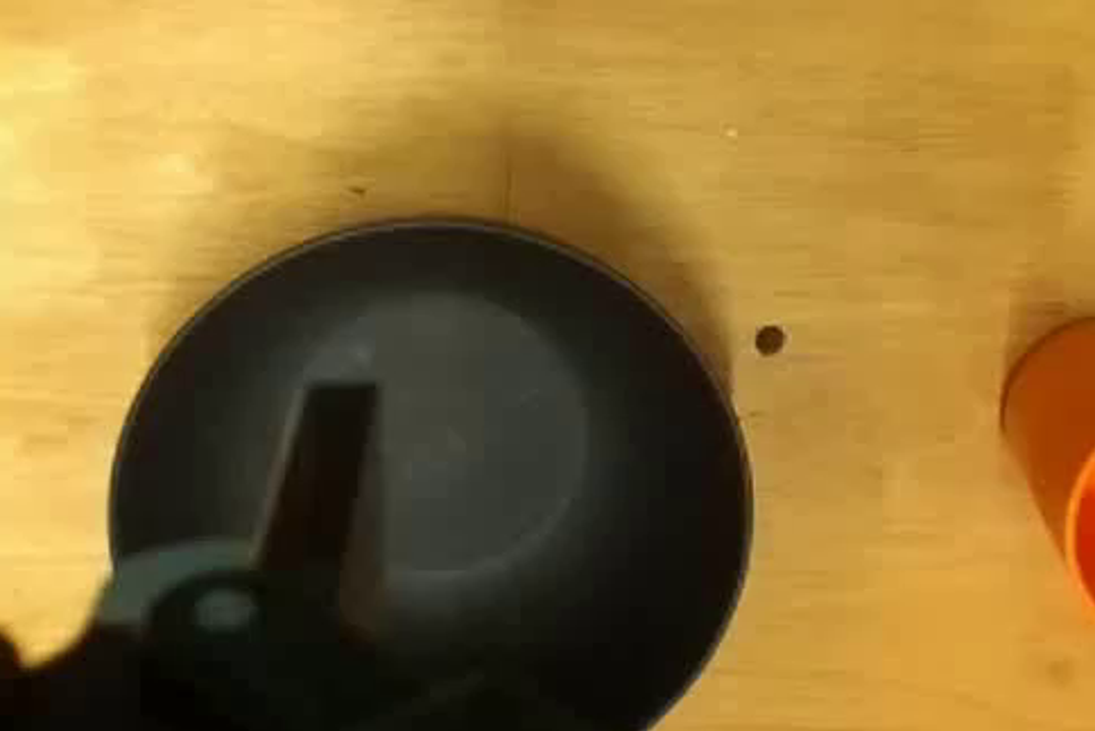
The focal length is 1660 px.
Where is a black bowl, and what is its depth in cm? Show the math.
Location: (555, 435)
Edges: (175, 340), (748, 551)
Apparent size = sqrt((748 - 175)**2 + (551 - 340)**2) = 611 px
Actual size ~ 16.8 cm
Distance from the camera = focal length * actual size / apparent size = 1660 * 16.8 / 611 = 45.6 cm
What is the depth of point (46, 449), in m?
0.51
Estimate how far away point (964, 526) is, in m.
0.52
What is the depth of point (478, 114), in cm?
48.1
